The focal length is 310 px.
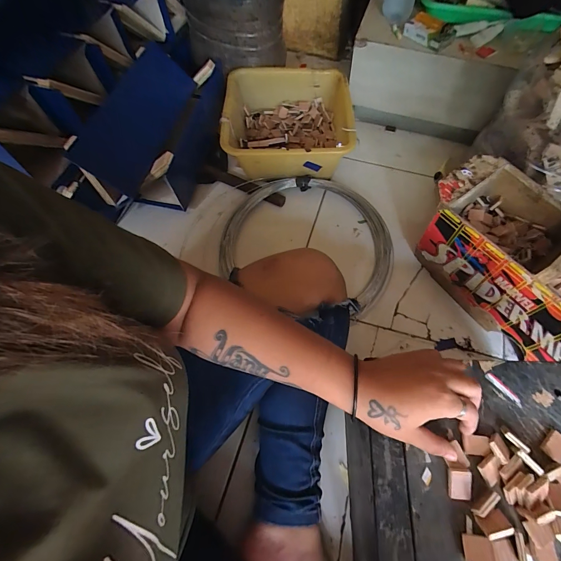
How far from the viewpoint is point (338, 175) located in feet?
2.555

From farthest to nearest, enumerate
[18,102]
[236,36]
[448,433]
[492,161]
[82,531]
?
[236,36]
[18,102]
[492,161]
[448,433]
[82,531]

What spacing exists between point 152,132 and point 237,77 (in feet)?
0.734

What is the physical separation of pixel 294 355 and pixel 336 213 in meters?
0.458

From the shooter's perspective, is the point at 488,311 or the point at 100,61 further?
the point at 100,61

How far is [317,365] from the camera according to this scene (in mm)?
298

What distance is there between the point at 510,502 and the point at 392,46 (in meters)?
0.750

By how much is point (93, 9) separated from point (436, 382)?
83.7 centimetres

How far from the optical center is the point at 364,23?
1.965ft

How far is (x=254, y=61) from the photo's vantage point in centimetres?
69.9

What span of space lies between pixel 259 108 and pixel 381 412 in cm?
74.5

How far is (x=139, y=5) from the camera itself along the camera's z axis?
652 millimetres

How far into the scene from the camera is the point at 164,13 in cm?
69.7

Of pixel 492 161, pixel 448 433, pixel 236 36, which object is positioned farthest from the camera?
pixel 236 36

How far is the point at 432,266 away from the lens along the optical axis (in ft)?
1.875

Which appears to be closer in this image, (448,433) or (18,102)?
(448,433)

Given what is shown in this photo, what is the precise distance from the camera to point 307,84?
704 mm

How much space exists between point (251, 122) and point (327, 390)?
26.24 inches

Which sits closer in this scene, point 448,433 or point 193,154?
point 448,433

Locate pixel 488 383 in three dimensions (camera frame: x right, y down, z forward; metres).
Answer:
(0.231, 0.112, 0.324)

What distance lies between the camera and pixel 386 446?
0.311 metres

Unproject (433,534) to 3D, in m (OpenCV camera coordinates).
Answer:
(0.141, 0.229, 0.281)

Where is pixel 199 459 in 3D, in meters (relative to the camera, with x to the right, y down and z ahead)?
(-0.099, 0.229, 0.429)
